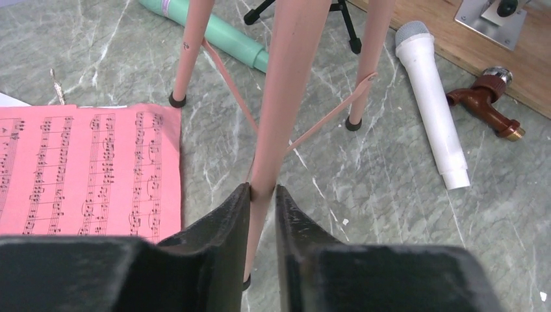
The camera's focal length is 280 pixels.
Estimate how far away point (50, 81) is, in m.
0.339
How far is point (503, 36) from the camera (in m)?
0.430
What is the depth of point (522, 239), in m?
0.342
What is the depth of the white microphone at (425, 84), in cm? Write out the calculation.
Physical size ≈ 22.8 cm
Opposite edges: (409, 23), (452, 188)
Size in the image = √((452 − 409)² + (188 − 23)²) = 171 px
Distance from the camera = focal length × physical size ÷ size in the image = 280 × 22.8 ÷ 171 = 37.3 cm
